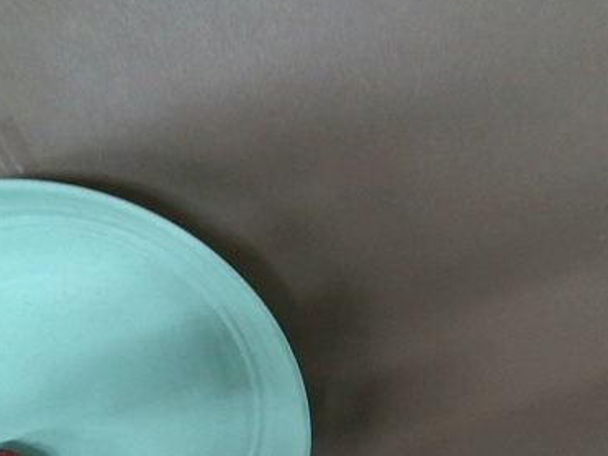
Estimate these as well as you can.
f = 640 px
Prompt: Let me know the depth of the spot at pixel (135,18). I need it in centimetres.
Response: 22.4

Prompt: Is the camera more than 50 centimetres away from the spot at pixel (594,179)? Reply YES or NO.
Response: NO

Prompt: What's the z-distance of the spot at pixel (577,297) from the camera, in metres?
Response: 0.260

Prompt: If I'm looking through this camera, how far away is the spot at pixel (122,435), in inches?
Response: 9.9

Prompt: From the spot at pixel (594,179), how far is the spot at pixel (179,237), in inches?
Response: 6.3

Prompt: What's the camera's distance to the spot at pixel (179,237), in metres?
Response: 0.213

